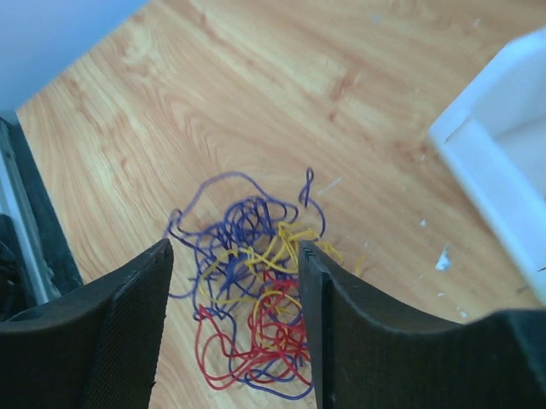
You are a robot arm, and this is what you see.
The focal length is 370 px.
Estimate the distance from the camera to the surface at (195, 286).
About 28.0 centimetres.
In three-dimensional space, how far apart are the surface at (61, 308) and the surface at (372, 341)?
About 6.4 centimetres.
hey which is further back, the surface at (73, 27) or the surface at (481, 175)
The surface at (73, 27).
